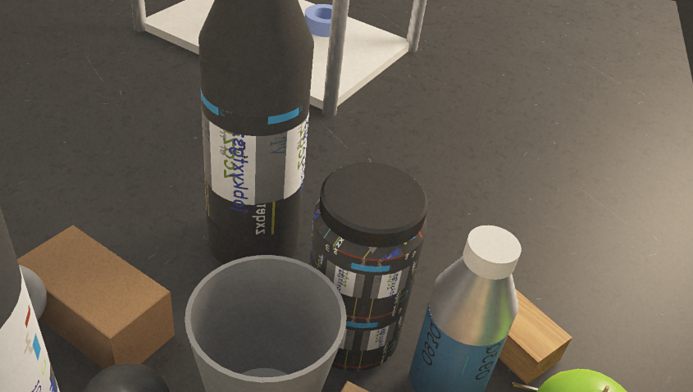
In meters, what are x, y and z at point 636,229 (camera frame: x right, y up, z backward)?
(0.273, -0.031, -0.619)

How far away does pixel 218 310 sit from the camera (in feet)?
1.335

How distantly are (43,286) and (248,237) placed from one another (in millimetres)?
146

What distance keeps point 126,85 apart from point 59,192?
180 mm

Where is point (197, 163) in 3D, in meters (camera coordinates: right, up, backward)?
(-0.142, 0.031, -0.625)

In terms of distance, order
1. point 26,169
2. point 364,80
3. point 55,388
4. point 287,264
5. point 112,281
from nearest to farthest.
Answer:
1. point 55,388
2. point 287,264
3. point 112,281
4. point 26,169
5. point 364,80

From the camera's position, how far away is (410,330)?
50.1 cm

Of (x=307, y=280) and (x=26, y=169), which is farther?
(x=26, y=169)

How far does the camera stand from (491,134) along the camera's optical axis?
2.342 ft

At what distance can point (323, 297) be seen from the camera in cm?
40.2

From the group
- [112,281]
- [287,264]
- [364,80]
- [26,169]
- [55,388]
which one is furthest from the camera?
[364,80]

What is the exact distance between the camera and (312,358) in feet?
1.406

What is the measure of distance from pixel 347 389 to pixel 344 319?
1.65 inches

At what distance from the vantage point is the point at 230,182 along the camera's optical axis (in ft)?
1.544

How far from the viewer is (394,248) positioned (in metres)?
0.390

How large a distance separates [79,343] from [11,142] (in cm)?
26.4

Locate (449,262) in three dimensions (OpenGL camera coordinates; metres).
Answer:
(0.088, -0.057, -0.560)

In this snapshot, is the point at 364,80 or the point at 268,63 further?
the point at 364,80

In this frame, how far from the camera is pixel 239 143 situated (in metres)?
0.446

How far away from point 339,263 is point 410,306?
5.57 inches

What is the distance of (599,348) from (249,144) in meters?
0.307

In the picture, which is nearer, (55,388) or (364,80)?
(55,388)
